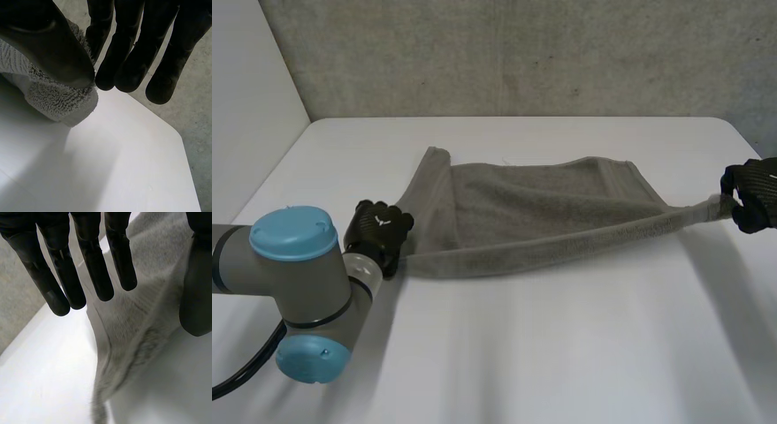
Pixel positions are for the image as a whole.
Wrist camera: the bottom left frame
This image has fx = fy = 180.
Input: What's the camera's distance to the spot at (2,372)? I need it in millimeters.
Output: About 459 mm.
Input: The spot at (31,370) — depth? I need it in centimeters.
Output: About 31.7 cm.
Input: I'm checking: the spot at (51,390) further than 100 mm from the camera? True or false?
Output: True.
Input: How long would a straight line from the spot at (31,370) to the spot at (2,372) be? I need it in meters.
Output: About 0.200 m.
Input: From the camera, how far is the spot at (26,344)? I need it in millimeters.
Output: About 461 mm.
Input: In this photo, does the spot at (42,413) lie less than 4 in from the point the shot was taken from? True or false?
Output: False.
